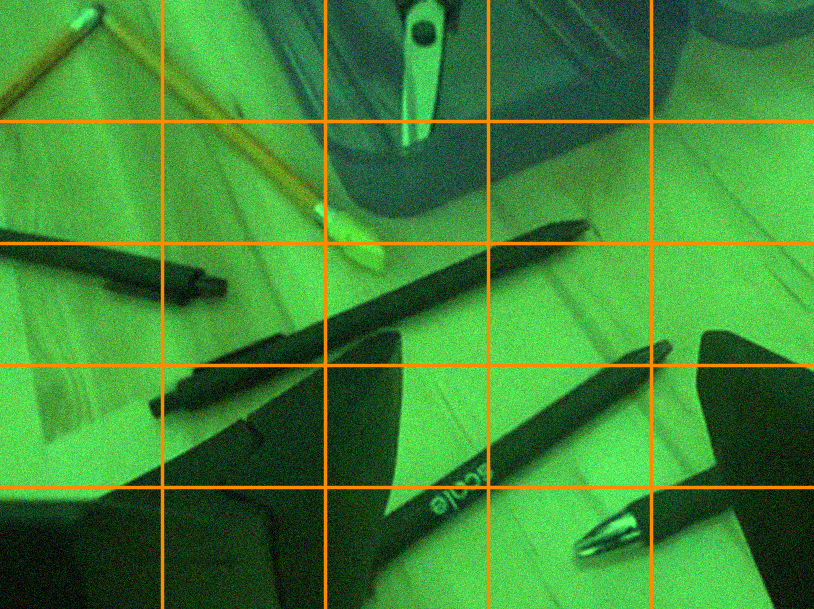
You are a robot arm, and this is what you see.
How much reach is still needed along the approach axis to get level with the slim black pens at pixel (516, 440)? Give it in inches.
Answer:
Something like 2.6 in.
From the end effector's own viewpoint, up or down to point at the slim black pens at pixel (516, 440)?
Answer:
Down from the camera's view.
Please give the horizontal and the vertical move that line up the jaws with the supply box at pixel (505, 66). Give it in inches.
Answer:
0.2 in left and 0.8 in up to line up with the supply box at pixel (505, 66).
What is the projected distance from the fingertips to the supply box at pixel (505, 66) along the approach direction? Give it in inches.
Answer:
Still 7.8 in.
